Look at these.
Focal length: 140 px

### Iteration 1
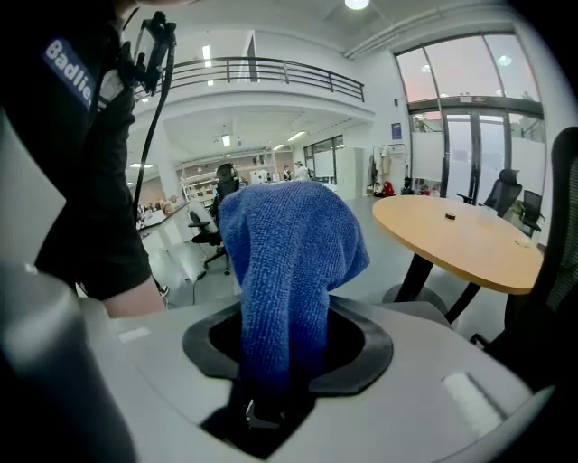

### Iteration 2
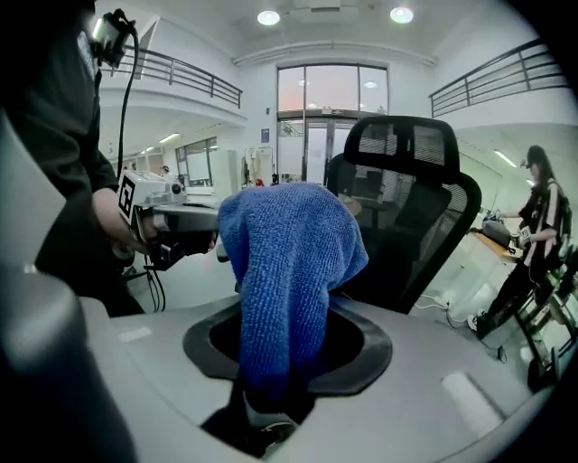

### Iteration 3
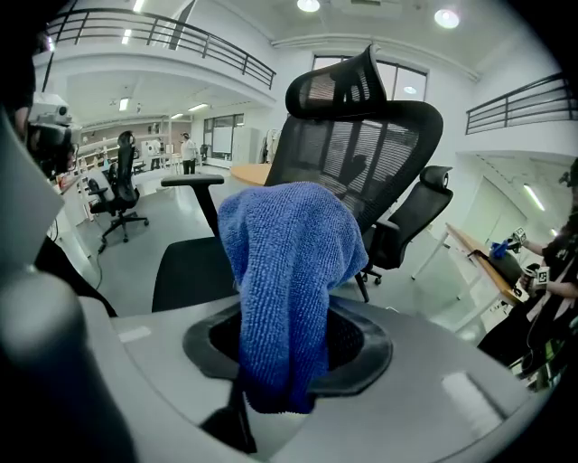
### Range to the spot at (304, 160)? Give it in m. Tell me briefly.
0.35 meters.

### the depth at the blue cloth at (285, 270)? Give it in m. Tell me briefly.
Depth: 0.07 meters.

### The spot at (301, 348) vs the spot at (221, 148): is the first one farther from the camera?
No.

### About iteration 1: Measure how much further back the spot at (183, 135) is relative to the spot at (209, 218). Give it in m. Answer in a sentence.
My estimate is 1.17 meters.

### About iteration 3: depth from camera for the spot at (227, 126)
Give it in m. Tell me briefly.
Close to 4.61 meters.

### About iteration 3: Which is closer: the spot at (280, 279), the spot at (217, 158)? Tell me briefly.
Closer: the spot at (280, 279)

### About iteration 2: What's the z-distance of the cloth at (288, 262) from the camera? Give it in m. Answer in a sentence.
The depth is 0.07 meters.

